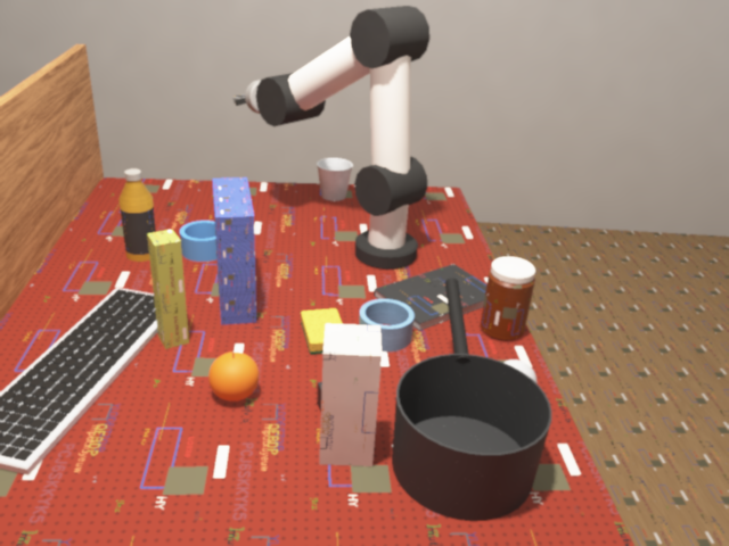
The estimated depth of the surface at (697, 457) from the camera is 230.0 cm.
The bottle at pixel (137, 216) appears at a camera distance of 133.9 cm.
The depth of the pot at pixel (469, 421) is 101.9 cm.
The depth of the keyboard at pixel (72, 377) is 103.5 cm.
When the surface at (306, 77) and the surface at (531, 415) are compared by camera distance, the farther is the surface at (306, 77).
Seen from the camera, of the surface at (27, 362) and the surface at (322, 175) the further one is the surface at (322, 175).
